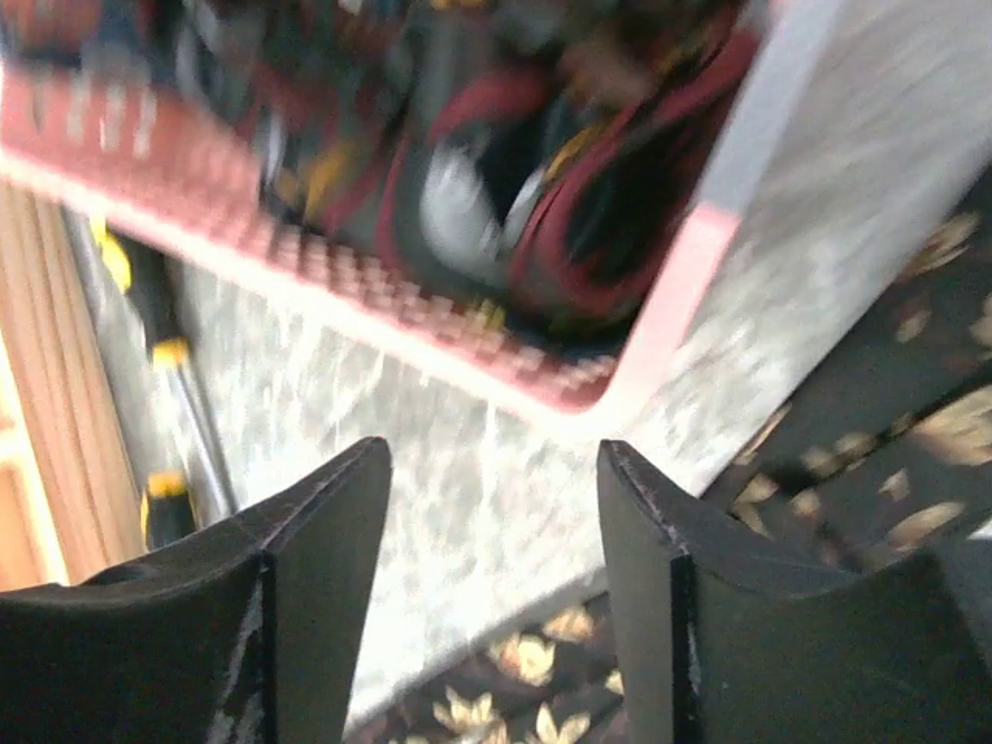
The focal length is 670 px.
Operator: Do I correct left or right to get aligned with the pink perforated plastic basket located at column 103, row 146?
A: left
B: right
Robot: A
Operator: How much further along its pointing direction must the tool tip go to reach the level of the pink perforated plastic basket?
A: 7 inches
B: 5 inches
Robot: A
